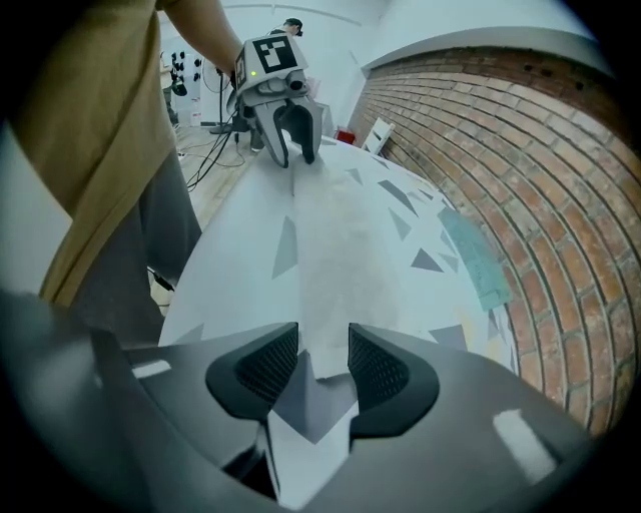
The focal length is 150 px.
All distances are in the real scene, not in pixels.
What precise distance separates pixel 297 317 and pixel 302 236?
0.08 m

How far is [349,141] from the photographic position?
1.63m

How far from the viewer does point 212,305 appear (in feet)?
0.31

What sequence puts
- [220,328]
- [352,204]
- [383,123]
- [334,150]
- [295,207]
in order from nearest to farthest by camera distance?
1. [220,328]
2. [295,207]
3. [352,204]
4. [334,150]
5. [383,123]

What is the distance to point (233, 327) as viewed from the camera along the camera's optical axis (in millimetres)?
92

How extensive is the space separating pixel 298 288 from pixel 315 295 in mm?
16

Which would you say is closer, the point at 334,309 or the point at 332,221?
the point at 334,309

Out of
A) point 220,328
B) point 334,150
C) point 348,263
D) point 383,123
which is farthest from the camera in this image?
point 383,123

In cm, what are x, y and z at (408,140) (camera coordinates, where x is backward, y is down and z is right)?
(-68.1, -62.2, 48.6)

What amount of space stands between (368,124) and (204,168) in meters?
1.89

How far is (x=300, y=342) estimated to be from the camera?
0.332 ft

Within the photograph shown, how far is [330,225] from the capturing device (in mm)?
180

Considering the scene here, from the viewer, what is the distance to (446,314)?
158mm

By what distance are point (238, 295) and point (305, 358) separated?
0.07 m

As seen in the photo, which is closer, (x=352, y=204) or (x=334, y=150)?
(x=352, y=204)

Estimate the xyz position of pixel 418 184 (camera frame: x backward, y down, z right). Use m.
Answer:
(-0.423, -0.212, 0.311)

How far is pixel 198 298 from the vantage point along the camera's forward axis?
9.4cm

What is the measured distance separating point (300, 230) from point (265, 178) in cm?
10.7

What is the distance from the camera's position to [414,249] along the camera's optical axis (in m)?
0.21

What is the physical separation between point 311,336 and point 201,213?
1436 mm

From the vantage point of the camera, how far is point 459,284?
0.671 feet

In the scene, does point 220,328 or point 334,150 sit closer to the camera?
point 220,328

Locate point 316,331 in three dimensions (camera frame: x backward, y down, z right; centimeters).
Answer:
(-10.9, 6.4, -0.5)
